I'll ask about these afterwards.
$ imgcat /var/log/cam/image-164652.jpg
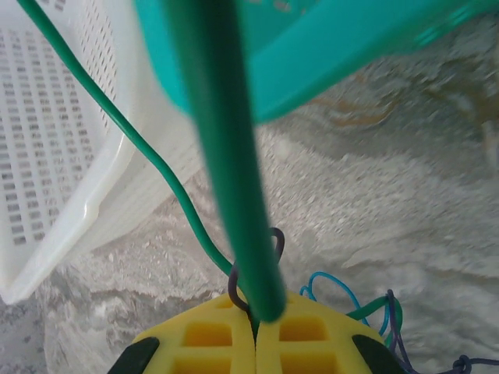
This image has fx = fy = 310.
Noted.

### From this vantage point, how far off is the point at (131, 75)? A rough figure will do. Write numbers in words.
Nine centimetres.

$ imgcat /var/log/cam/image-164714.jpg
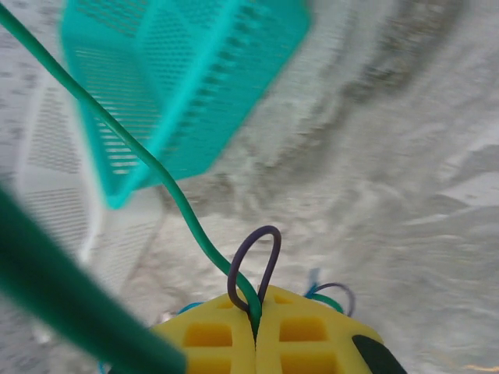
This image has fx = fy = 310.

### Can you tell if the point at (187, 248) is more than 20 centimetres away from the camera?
Yep.

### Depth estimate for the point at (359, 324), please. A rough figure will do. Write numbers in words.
Seven centimetres.

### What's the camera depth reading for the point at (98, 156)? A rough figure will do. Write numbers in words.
Thirty centimetres.

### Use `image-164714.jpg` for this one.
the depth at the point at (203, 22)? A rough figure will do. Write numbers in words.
Thirty-six centimetres.

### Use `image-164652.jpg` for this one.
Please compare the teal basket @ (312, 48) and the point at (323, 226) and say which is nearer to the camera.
The teal basket @ (312, 48).

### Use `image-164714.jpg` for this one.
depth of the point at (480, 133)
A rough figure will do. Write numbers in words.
Eighteen centimetres.

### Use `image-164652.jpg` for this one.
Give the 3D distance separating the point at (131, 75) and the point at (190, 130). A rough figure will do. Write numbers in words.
Six centimetres.

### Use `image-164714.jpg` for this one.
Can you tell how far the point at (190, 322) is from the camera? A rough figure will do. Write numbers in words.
Seven centimetres.

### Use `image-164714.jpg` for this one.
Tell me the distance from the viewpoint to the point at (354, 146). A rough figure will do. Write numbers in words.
Twenty-three centimetres.

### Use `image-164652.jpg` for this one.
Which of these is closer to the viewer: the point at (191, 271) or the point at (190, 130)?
The point at (190, 130).

